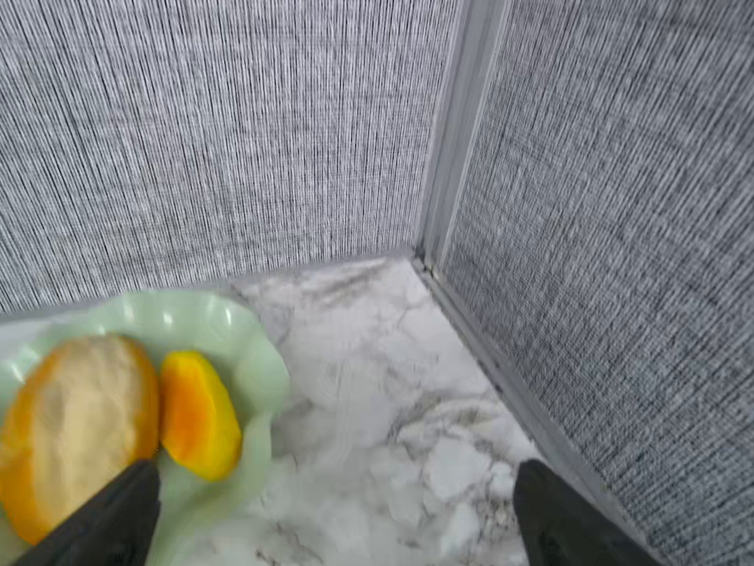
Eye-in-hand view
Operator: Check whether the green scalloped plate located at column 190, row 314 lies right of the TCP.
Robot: no
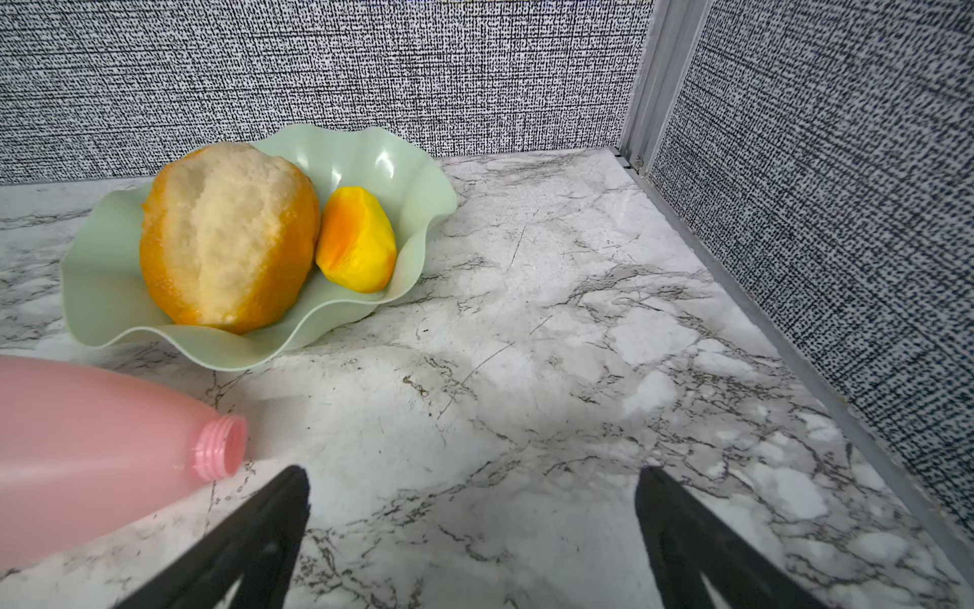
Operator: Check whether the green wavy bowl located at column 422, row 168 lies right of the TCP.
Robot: no
